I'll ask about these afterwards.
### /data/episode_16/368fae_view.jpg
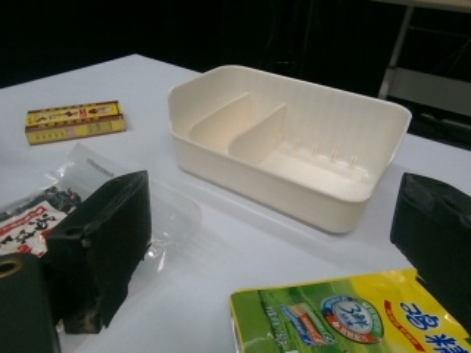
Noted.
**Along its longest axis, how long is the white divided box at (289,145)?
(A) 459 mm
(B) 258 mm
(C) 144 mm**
(B) 258 mm

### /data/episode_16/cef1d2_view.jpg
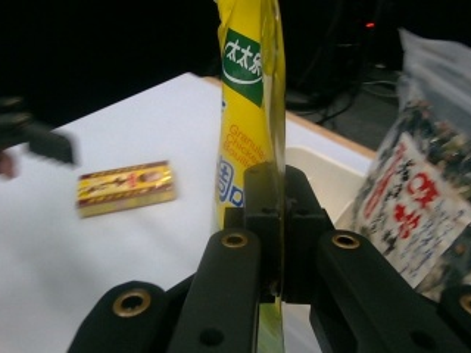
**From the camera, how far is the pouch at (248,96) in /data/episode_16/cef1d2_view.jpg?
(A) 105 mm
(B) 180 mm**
(A) 105 mm

